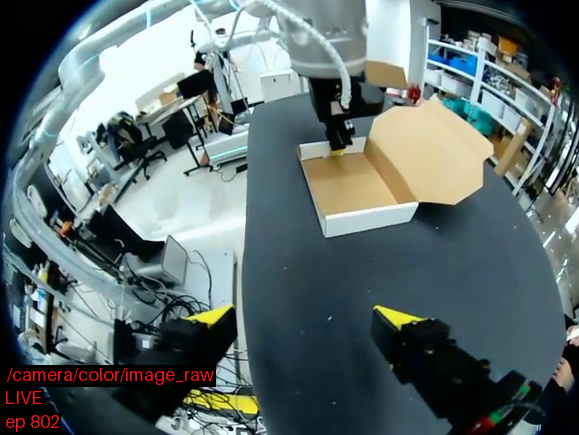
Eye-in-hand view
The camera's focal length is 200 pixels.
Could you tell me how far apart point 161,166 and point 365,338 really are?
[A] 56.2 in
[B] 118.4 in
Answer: B
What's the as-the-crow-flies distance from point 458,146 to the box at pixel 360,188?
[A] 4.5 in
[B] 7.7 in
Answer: B
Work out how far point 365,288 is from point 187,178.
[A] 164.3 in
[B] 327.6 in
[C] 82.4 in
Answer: C
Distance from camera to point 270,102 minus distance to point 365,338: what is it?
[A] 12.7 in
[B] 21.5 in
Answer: B
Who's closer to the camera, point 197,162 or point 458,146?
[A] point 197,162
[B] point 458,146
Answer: B
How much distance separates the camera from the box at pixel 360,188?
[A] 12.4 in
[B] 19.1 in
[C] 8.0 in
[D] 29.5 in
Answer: A
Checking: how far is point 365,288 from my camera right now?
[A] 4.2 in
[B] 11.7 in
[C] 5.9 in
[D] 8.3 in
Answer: D
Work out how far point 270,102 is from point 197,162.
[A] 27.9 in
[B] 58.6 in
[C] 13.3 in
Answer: B
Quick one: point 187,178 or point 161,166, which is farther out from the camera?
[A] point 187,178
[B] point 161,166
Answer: B
